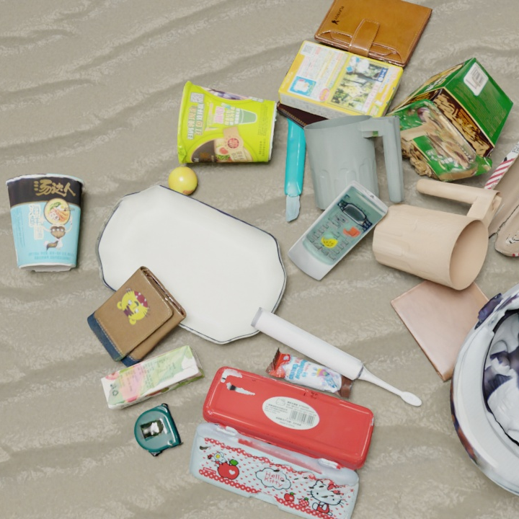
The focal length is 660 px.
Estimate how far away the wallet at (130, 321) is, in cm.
85.2
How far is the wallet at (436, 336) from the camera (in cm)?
80.1
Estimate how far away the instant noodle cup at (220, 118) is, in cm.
88.4
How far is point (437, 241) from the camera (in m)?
0.740
